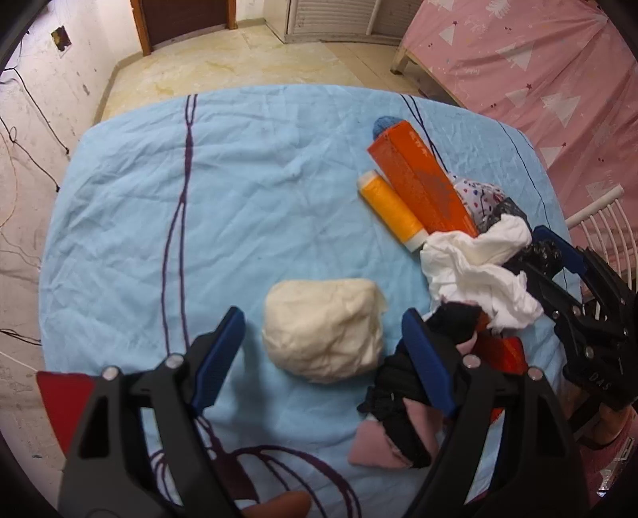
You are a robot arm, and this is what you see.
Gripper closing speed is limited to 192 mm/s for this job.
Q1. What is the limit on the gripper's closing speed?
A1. 192 mm/s

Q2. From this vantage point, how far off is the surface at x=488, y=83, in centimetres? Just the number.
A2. 89.2

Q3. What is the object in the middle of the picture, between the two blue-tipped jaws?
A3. It is a cream-coloured, rounded, wrinkled bundle that looks like folded cloth.

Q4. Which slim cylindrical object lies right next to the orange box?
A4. A yellow-orange tube with pale ends lies next to the orange box.

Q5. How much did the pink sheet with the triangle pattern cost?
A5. Can't tell from the photo.

